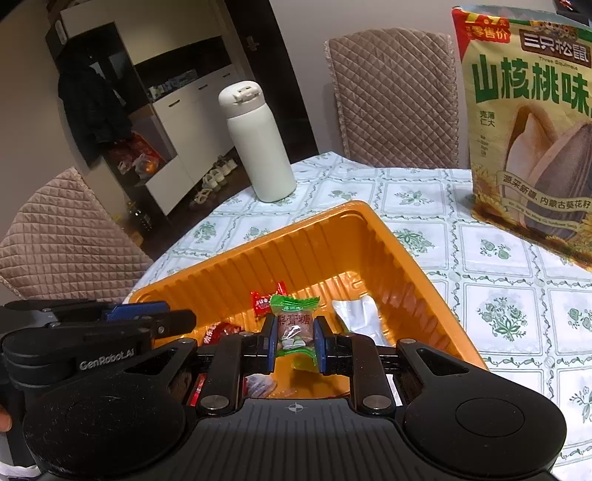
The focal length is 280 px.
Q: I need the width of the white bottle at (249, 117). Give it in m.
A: Approx. 0.064 metres
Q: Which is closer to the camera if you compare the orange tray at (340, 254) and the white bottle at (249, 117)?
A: The orange tray
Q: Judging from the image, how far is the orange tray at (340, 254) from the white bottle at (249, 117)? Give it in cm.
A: Approx. 21.6 centimetres
